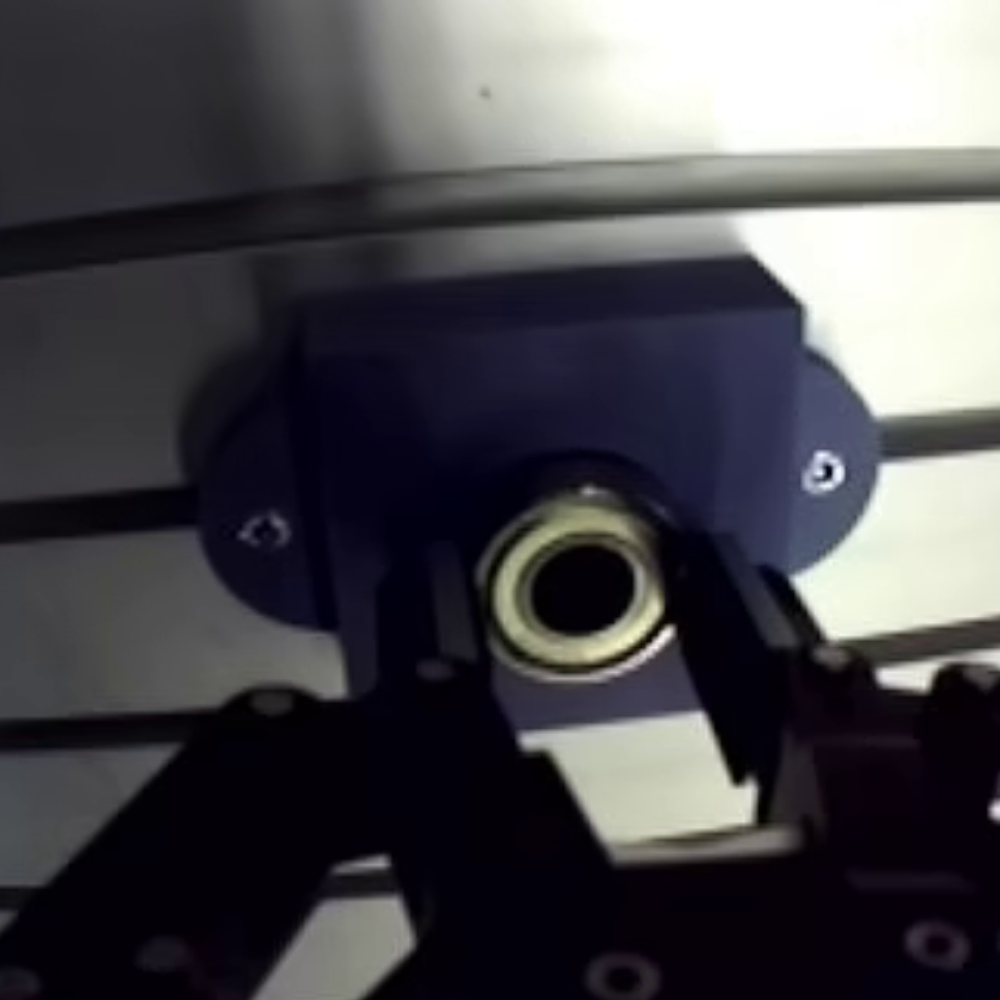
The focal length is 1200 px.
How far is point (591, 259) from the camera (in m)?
0.188
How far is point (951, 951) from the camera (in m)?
0.079
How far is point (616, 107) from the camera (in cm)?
17.6
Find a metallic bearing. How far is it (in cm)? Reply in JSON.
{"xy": [585, 585], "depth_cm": 18.1}
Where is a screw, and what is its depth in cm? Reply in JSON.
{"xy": [268, 529], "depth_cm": 20.1}
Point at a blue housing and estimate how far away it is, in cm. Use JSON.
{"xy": [538, 383], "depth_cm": 17.3}
